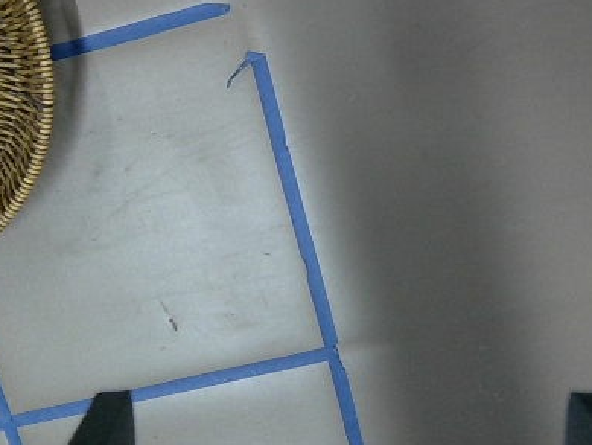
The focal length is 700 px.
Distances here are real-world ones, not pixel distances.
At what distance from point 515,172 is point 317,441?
22.5cm

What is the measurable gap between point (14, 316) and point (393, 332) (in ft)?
0.837

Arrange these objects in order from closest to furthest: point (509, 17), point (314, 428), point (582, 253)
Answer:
point (509, 17) → point (582, 253) → point (314, 428)

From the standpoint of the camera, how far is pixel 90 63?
43.1 cm

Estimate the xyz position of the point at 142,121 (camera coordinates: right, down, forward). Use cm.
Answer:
(-9.7, -6.4, 44.0)

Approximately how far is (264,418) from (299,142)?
0.193 metres

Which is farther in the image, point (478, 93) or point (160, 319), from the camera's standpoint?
point (160, 319)

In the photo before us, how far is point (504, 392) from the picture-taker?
0.482 meters

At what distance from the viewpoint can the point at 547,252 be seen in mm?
456

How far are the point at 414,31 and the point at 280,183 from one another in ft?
0.410

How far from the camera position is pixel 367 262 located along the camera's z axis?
1.512ft

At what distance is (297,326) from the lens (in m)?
0.474

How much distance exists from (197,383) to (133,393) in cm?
4.5

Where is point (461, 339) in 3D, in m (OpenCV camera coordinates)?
(0.109, 0.076, 0.473)

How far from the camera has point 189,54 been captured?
0.428 meters

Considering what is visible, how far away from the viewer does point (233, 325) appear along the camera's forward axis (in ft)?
1.558

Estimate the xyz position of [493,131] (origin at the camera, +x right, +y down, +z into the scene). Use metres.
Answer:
(0.122, -0.056, 0.436)

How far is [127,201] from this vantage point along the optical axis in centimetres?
45.4

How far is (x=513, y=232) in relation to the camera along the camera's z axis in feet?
1.486

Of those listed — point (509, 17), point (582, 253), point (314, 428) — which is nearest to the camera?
point (509, 17)

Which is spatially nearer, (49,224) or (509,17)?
(509,17)

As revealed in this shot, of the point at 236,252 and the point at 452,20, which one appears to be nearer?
the point at 452,20

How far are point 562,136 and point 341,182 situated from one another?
0.139 meters
